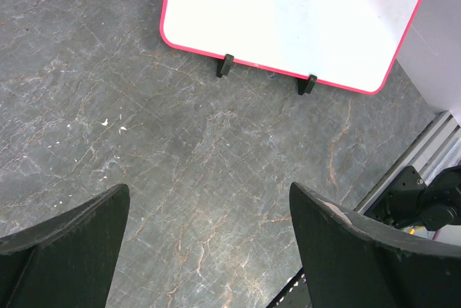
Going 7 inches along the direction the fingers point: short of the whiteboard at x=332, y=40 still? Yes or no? yes
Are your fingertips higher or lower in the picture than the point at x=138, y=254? The fingertips are higher in the picture.
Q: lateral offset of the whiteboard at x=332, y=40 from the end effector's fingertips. Should be 8.1 inches right.
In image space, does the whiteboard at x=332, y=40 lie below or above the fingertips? The whiteboard at x=332, y=40 appears above the fingertips in the image.
